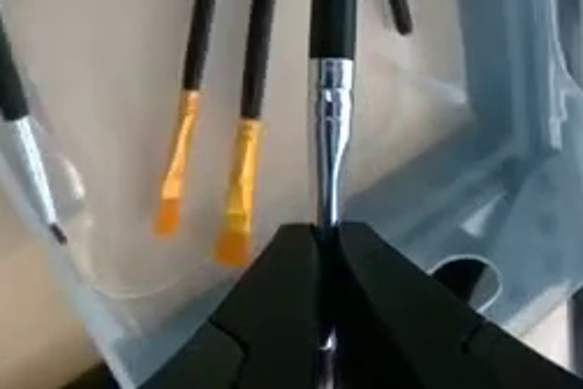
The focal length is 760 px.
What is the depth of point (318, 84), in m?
0.104
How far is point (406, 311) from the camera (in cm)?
7.7
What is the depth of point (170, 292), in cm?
22.1
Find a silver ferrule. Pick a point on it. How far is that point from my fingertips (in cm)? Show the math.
Where the fingertips would meet: pixel (343, 272), depth ≈ 10.9 cm
Silver ferrule: pixel (329, 70), depth ≈ 10.4 cm
Ahead = object depth − fingertip depth = 10.4 − 10.9 = -0.5 cm
Right of the fingertips ≈ -0.2 cm
Down from the fingertips ≈ -2.9 cm
Total distance = √(ahead² + right² + down²) = √((-0.5)² + (-0.2)² + (-2.9)²) = 2.9 cm
